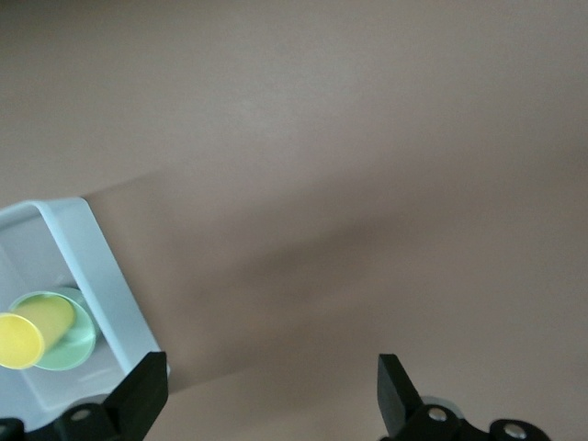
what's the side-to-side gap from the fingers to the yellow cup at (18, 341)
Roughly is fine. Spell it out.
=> left: thirteen inches
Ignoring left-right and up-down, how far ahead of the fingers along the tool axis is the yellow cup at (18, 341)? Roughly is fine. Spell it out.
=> ten inches
